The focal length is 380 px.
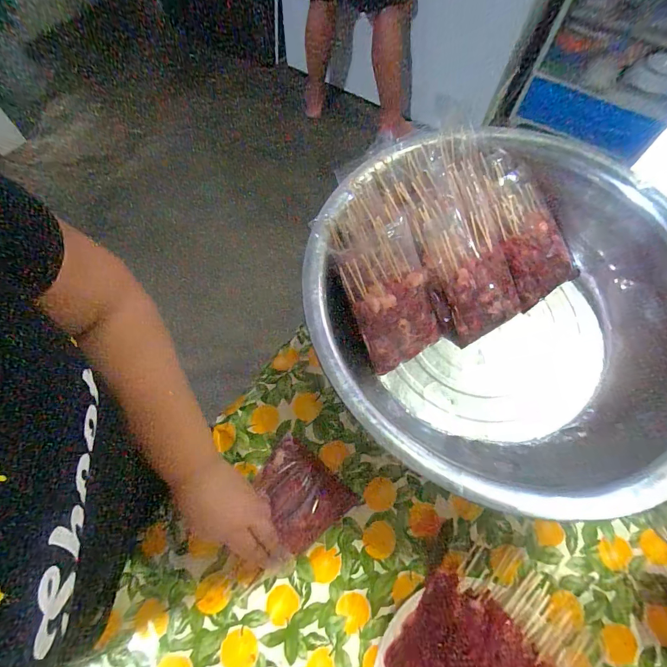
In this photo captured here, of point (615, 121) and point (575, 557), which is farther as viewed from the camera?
point (615, 121)

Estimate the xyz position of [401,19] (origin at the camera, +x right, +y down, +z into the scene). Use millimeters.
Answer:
(69, -318, 369)

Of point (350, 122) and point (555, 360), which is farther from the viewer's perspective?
point (555, 360)

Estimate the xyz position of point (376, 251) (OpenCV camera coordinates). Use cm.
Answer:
(6.7, -12.9, 58.1)

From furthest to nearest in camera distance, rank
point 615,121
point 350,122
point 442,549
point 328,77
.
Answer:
point 615,121 > point 442,549 > point 350,122 > point 328,77

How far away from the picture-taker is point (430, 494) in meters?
0.58

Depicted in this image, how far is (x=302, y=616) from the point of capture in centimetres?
51.8

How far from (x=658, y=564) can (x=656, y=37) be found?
70.31 inches

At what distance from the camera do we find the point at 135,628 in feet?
1.66

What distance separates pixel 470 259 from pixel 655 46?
1.54 m

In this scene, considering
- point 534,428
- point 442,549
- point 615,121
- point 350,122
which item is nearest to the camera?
point 350,122

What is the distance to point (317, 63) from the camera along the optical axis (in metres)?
0.34

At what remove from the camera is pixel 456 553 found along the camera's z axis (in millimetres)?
542

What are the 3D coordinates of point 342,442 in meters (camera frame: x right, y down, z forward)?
(0.014, 0.172, 0.603)

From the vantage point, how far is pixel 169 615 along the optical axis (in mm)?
507

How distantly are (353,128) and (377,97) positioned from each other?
0.161 ft

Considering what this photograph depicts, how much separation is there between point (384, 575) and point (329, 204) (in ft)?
1.77

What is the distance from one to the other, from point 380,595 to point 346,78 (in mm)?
651

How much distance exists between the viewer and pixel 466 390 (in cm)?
64.6

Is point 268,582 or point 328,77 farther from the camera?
point 268,582

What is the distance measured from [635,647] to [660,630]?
4.4cm

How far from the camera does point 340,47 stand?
13.51 inches

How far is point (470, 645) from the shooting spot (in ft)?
1.51
